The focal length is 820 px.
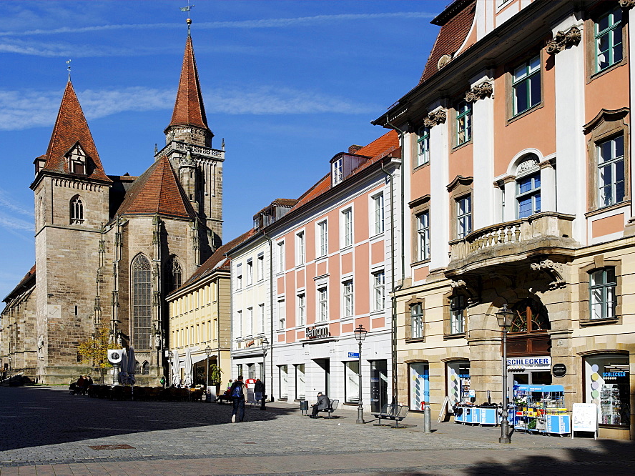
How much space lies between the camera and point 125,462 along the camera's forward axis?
48.8 feet

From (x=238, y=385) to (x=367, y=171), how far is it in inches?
447

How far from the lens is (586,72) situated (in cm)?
2142

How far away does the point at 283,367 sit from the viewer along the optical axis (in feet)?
150

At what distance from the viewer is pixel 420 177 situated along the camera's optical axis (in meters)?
29.8

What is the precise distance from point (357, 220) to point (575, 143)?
1539 cm

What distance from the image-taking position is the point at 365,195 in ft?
116

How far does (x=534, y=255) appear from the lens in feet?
70.5

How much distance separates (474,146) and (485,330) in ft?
19.2

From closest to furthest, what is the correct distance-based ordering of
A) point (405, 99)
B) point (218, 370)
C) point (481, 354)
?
point (481, 354)
point (405, 99)
point (218, 370)

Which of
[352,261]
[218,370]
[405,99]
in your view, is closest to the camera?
[405,99]

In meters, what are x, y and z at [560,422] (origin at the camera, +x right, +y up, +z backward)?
(6.37, -4.81, -21.29)

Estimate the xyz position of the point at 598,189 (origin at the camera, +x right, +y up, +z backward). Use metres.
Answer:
(7.23, 1.26, -20.97)

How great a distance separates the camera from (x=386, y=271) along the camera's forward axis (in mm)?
32571

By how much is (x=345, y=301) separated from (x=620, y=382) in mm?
17940

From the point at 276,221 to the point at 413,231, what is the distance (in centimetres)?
1676

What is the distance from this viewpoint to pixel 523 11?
23.0 meters

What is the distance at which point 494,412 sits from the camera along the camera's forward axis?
24.4 metres

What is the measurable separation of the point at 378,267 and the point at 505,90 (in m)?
10.9

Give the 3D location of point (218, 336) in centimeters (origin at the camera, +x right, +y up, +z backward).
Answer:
(-701, -696, -5788)

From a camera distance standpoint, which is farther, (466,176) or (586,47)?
(466,176)

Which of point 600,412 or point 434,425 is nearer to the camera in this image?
point 600,412
